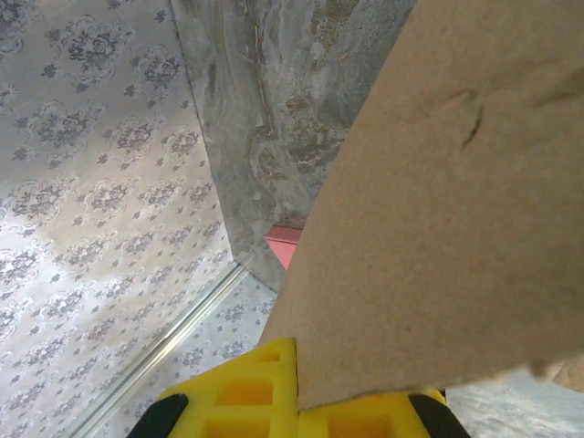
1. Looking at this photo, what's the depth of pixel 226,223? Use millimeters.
729 mm
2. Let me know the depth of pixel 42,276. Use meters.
0.443 m
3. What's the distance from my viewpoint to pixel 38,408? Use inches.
22.6 in
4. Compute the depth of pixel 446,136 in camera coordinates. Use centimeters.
6.8 cm
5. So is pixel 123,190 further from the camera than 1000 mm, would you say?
no
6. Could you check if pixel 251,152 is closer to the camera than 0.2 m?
no
